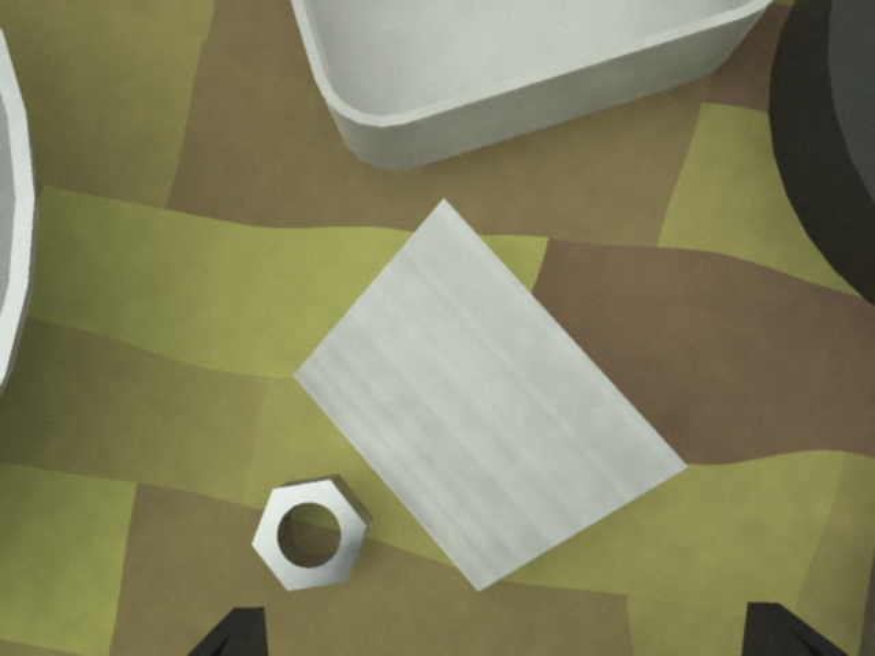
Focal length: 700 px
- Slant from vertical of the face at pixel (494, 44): 90 deg
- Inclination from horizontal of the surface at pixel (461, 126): 90 deg
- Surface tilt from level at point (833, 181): 90 deg
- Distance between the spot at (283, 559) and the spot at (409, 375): 4.3 centimetres
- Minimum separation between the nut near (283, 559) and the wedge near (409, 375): 0.6 centimetres
